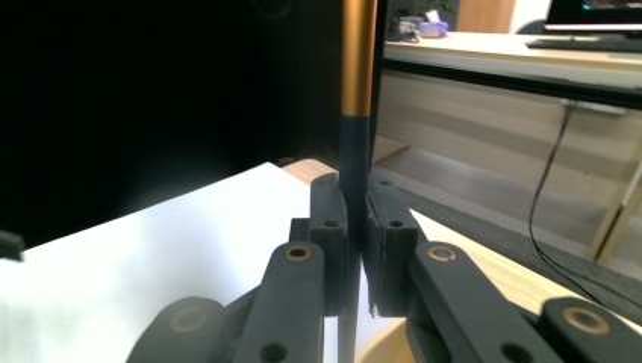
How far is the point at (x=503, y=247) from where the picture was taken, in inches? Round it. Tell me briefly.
About 53 inches from the camera.
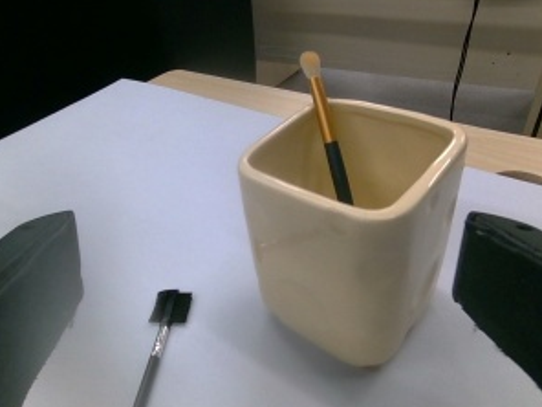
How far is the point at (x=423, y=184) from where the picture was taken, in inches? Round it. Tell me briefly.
About 6 inches from the camera.
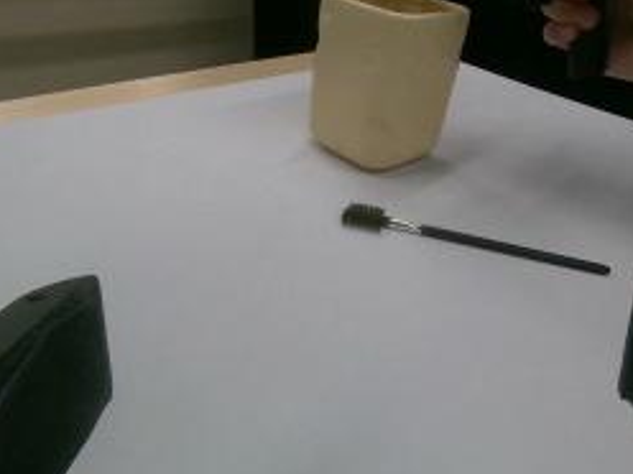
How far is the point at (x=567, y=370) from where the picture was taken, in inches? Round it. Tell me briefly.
About 10 inches from the camera.
